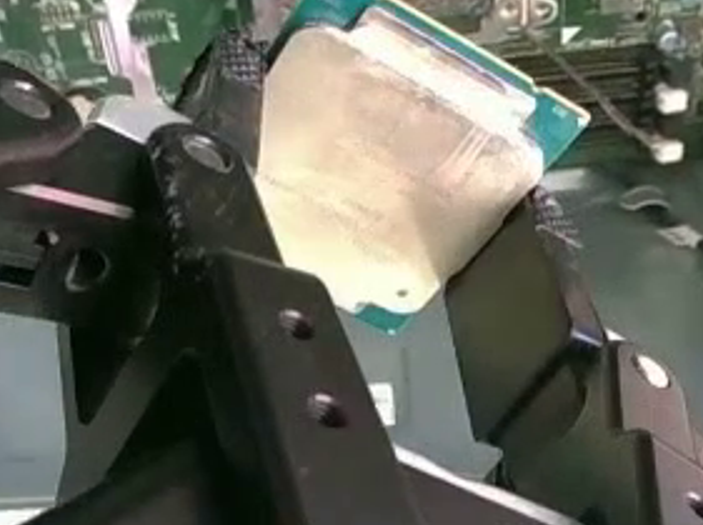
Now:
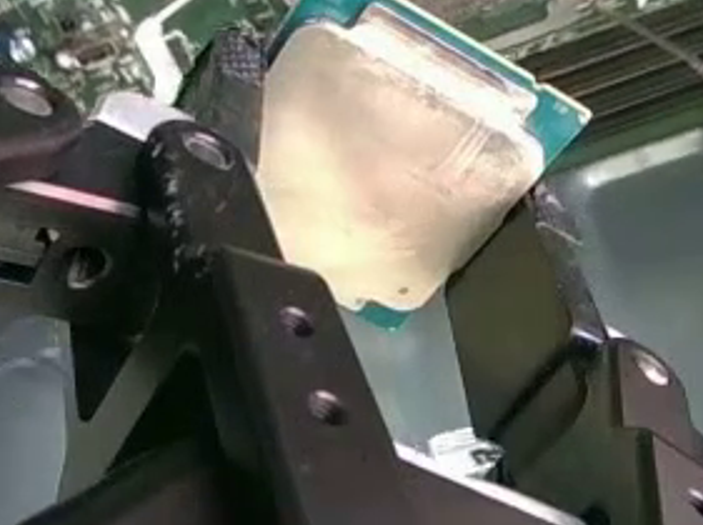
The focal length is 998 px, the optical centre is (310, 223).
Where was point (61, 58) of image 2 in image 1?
out of view
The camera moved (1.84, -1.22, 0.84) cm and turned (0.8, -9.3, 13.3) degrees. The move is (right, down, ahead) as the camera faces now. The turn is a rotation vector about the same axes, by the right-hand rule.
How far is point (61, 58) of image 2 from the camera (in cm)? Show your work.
Match in image 1: out of view, so can't triangulate
Depth by eye ≈ 32.3 cm
